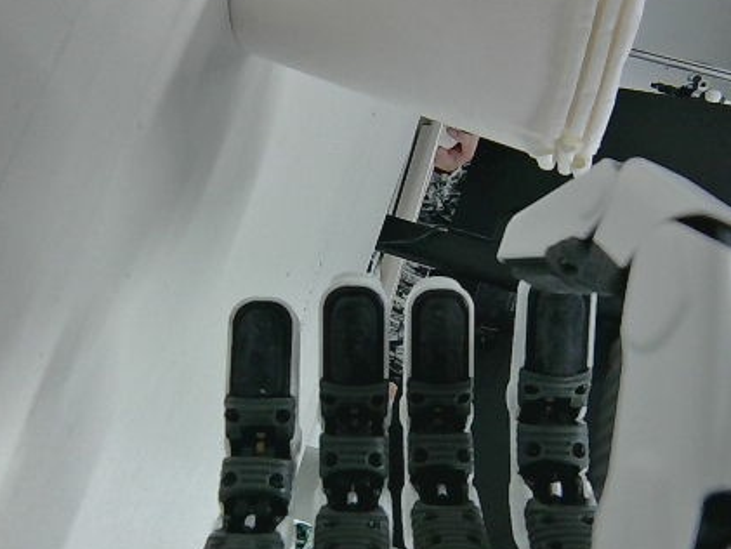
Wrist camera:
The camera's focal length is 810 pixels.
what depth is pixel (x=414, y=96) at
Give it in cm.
From where the picture was taken, pixel (x=414, y=96) is about 24.6 cm away.
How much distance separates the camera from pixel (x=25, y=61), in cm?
The range from the camera to pixel (x=25, y=61) is 16.8 cm.
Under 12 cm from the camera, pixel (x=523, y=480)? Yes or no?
No
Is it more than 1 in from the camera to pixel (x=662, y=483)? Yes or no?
Yes
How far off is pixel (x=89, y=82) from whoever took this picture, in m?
Looking through the camera, pixel (x=89, y=82) is about 0.192 m away.
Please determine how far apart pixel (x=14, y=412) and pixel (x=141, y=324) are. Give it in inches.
The direct distance between pixel (x=14, y=412) and pixel (x=141, y=324) works out to 2.4 in.
